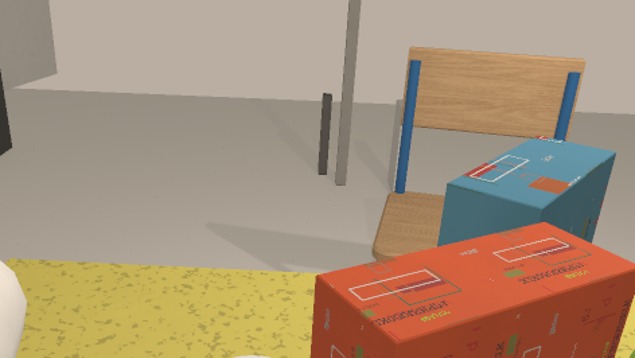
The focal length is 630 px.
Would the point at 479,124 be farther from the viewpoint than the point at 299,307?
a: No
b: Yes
b
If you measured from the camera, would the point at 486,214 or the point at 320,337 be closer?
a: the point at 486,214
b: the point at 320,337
b
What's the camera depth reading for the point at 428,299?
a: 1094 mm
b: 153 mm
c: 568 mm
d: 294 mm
d
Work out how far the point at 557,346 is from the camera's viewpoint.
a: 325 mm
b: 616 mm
a
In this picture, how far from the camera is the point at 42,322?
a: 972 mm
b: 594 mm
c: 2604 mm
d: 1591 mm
b
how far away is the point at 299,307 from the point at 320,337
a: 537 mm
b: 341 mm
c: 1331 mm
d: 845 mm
b
